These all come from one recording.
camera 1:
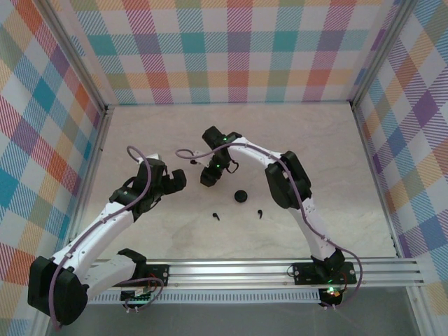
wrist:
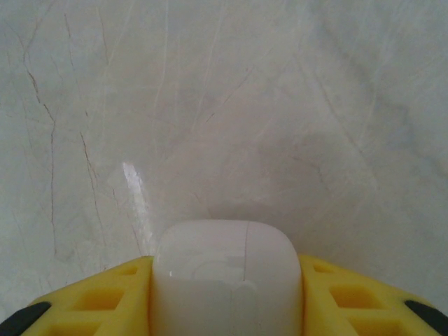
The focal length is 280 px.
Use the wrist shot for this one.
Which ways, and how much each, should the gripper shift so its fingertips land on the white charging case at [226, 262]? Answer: 0 mm right, 20 mm up and 15 mm back
